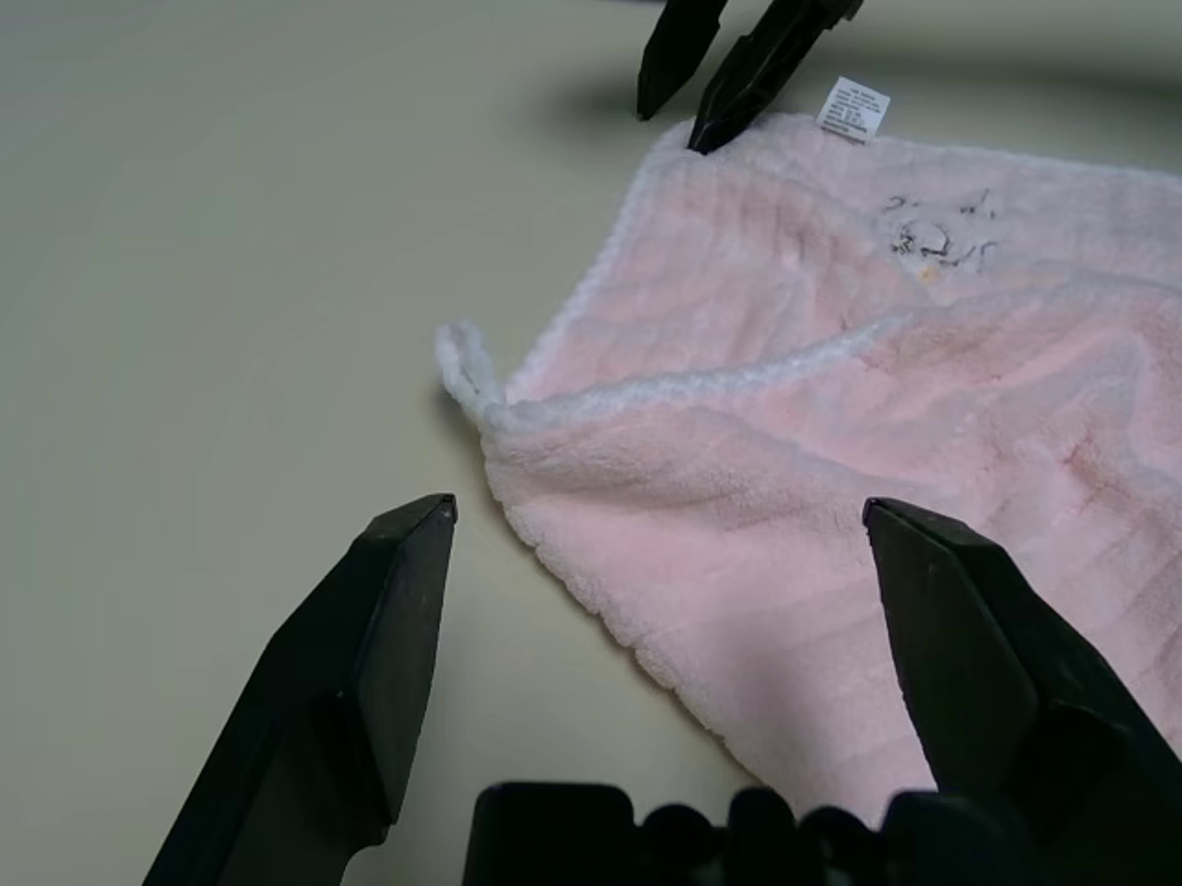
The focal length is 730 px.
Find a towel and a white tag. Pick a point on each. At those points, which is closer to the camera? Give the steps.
Towel: at (815, 323), depth ≈ 25.8 cm
White tag: at (856, 109), depth ≈ 32.4 cm
Compare the depths: 25.8 < 32.4
Closer to the camera: towel
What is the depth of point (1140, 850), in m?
0.066
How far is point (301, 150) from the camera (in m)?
0.353
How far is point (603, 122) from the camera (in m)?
0.352
